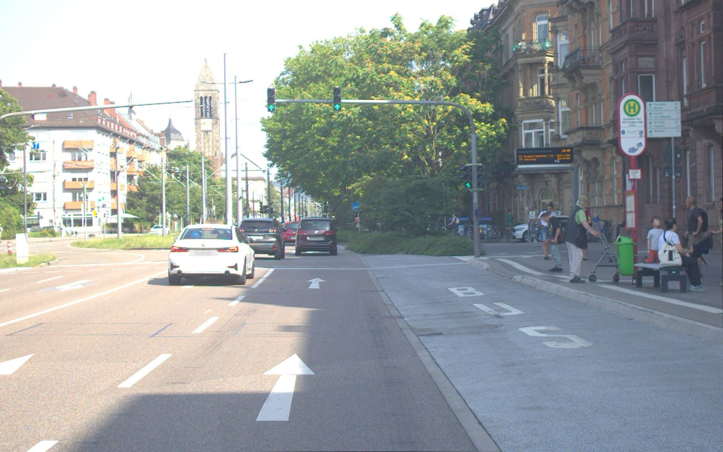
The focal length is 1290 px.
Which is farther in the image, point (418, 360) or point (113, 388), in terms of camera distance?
point (418, 360)

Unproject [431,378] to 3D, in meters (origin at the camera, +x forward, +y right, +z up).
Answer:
(12.60, 0.71, -1.52)

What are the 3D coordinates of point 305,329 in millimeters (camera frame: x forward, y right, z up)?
(18591, -769, -1539)

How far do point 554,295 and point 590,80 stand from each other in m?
39.5

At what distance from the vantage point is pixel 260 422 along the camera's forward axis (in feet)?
32.5

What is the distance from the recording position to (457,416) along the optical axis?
10171 millimetres

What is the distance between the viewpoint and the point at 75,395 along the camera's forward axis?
11304mm

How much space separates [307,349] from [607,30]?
160 ft

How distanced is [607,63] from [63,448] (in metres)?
55.5

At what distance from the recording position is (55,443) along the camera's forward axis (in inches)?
349

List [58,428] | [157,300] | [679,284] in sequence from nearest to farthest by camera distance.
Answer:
[58,428] → [679,284] → [157,300]

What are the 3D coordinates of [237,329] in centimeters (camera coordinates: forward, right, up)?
(1844, -174, -153)

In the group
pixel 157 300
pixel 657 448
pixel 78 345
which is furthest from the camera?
pixel 157 300

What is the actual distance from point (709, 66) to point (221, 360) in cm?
2922

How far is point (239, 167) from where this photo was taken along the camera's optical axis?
6569 centimetres

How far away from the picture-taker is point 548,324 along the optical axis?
17.6 metres

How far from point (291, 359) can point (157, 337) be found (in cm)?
318

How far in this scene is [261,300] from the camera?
24883 millimetres

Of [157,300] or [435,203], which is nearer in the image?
[157,300]

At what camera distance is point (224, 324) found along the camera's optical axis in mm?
19144

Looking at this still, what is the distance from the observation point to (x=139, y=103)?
44.2m

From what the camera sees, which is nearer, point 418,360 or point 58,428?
point 58,428

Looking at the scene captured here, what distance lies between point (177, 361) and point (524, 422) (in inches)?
220
